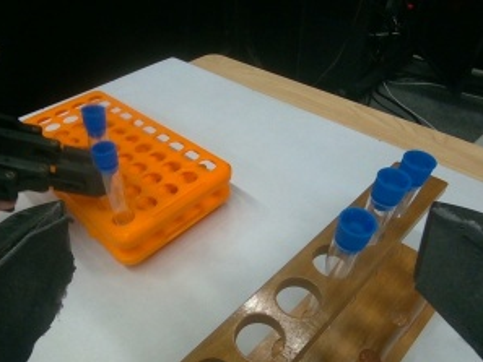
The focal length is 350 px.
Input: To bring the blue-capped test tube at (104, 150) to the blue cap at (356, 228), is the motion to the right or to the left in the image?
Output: Right.
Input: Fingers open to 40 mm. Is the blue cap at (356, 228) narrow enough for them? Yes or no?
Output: Yes.
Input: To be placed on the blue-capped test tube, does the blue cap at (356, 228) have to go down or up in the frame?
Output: Up.
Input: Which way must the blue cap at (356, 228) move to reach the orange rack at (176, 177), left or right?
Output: Left.
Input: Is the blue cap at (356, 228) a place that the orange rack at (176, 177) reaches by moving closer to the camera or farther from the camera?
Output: Closer.
